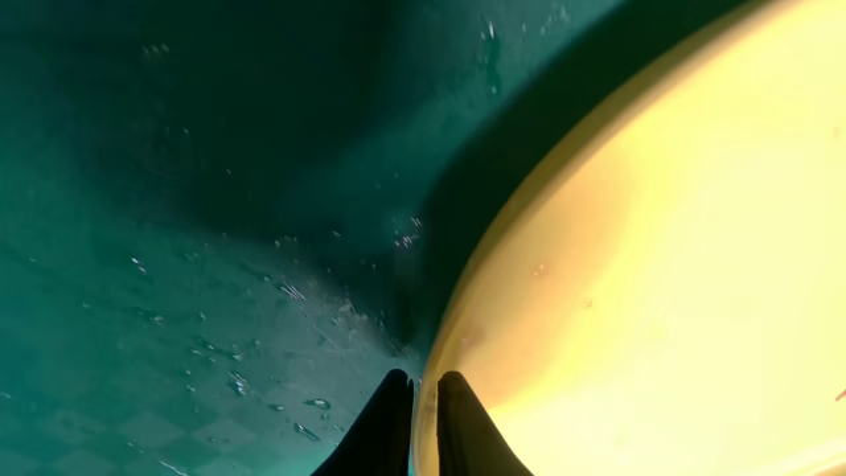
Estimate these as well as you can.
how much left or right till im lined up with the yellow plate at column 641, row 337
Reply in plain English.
Just about 5.7 cm to the right.
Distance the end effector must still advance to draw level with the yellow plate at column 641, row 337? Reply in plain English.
Approx. 1.8 cm.
